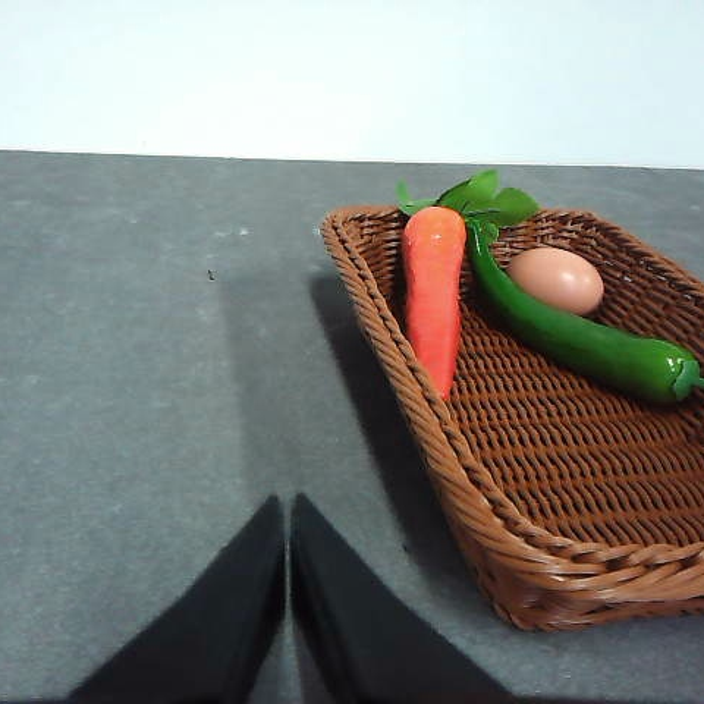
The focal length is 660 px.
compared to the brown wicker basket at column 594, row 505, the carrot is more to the left in this shot.
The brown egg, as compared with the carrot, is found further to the right in the image.
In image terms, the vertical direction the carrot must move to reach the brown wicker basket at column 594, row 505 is down.
